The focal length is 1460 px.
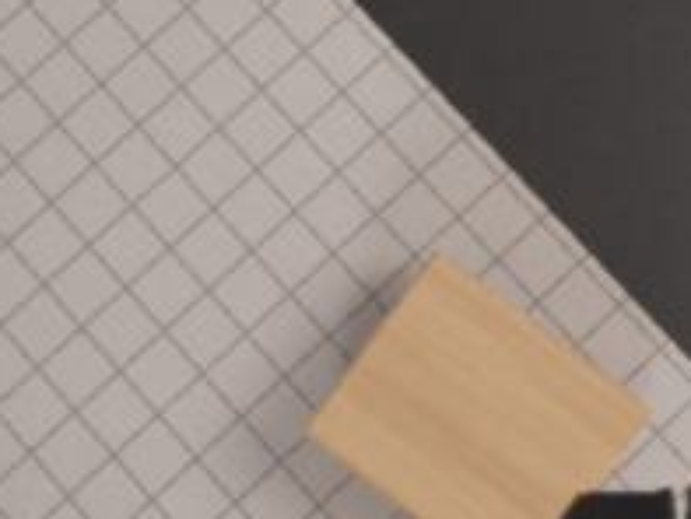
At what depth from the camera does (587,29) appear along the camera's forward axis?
0.805 ft

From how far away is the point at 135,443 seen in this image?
9.91 inches

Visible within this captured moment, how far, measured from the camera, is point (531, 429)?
0.215m

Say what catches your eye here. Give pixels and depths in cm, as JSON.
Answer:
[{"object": "block", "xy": [475, 419], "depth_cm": 21.7}]

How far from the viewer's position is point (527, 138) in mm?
246

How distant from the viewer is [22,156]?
25.8cm

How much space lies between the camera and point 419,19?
0.250 m

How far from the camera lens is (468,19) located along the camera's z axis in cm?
24.9
